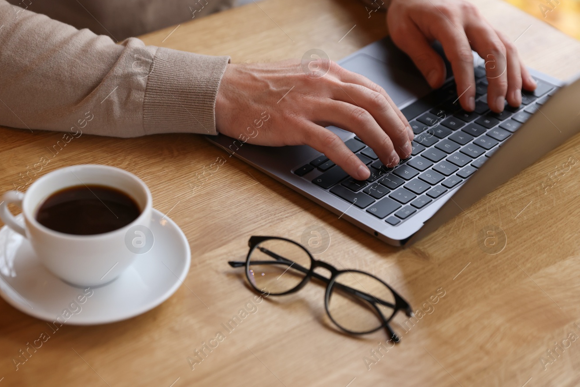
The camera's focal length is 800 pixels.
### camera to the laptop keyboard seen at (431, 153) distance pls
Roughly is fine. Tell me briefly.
Roughly 29 in from the viewpoint.

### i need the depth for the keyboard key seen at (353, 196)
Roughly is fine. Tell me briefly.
Roughly 27 in.

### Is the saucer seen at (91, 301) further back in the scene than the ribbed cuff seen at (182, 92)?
no

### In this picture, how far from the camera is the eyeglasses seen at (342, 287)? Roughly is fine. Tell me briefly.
Roughly 24 in from the viewpoint.

